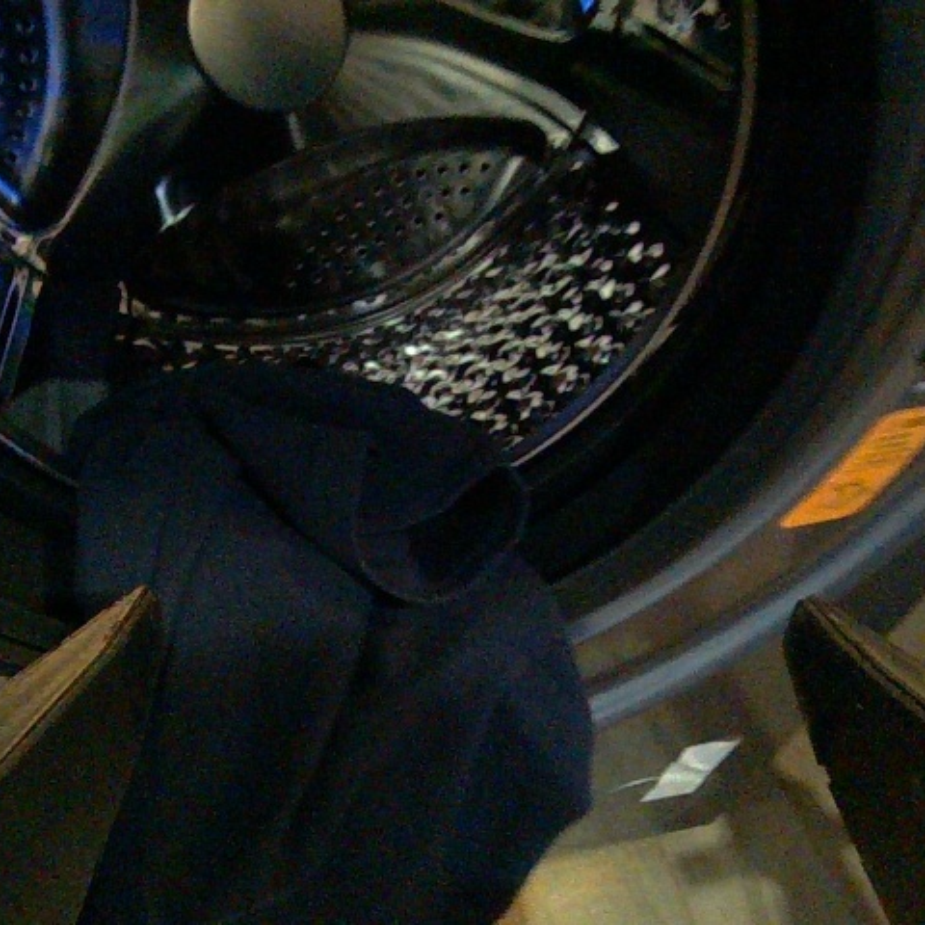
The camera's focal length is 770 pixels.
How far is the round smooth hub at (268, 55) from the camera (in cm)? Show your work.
Real size ≈ 10.5 cm
Edge pixels: (197, 55), (343, 55)
Apparent size = 343 - 197 = 146 px
Distance = focal length · real size / apparent size = 770 · 10.5 / 146 = 55.4 cm
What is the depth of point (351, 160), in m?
0.62
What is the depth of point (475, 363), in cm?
65.1
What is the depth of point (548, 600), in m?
0.32
